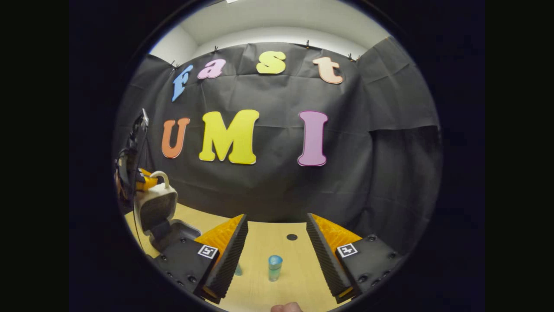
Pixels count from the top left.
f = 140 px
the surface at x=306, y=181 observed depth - 0.763 meters
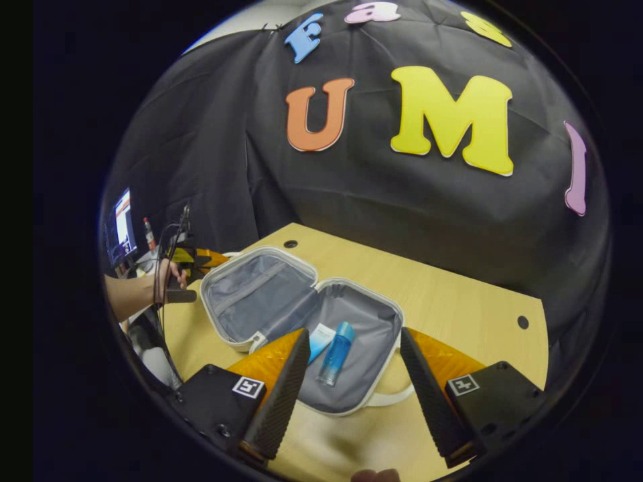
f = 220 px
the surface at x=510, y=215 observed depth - 0.443 meters
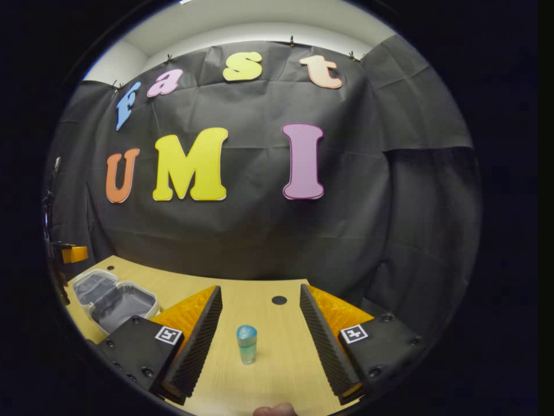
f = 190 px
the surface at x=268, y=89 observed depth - 0.685 meters
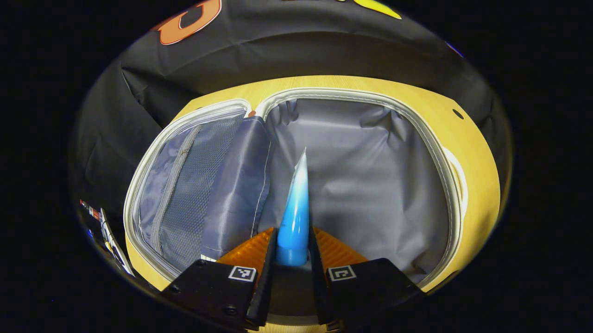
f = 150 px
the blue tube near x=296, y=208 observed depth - 0.128 meters
